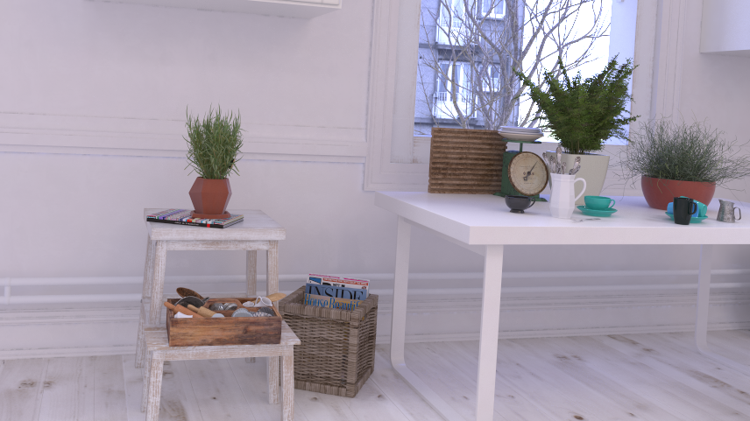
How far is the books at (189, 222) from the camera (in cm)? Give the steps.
Endpoints: (146, 220), (243, 219)
Physical span: about 29.9 cm
Span in pixels = sqrt((243 - 146)^2 + (220 - 219)^2) = 97 px
Focal length: about 780 px
Depth = focal length * physical span / span in pixels = 780 * 29.9 / 97 = 240.4 cm
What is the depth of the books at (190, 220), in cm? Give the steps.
Endpoints: (147, 214), (240, 221)
Physical span: about 28.6 cm
Span in pixels = sqrt((240 - 147)^2 + (221 - 214)^2) = 93 px
Depth = focal length * physical span / span in pixels = 780 * 28.6 / 93 = 239.9 cm
